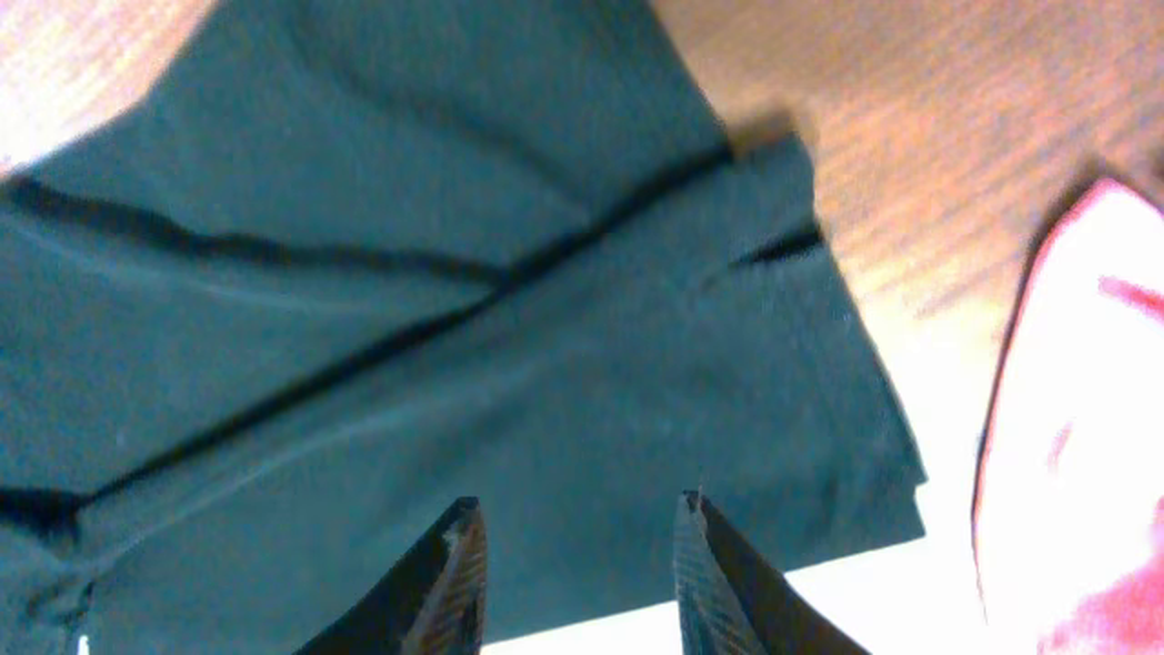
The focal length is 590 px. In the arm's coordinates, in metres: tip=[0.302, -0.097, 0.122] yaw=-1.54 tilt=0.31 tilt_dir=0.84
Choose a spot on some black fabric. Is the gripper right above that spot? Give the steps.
Black fabric: pixel (413, 275)
Going straight down, the gripper lands at: (658, 342)
Offset right in the image: about -0.099 m
Offset up in the image: about 0.022 m
Image right, in the arm's axes = (cos(yaw), sin(yaw)) = (cos(-1.54), sin(-1.54)) = (0.031, -1.000)
Image up, in the arm's axes = (-sin(yaw), cos(yaw)) = (1.000, 0.031)
Move = offset right * image right + offset up * image up = -0.099 * (0.031, -1.000) + 0.022 * (1.000, 0.031) = (0.019, 0.100) m
Goal = tip + move = (0.302, -0.097) + (0.019, 0.100) = (0.321, 0.003) m
Length of the move = sqrt(0.019^2 + 0.100^2) = 0.102 m
Lined up (within 0.02 m)? 0.102 >= 0.02, so no
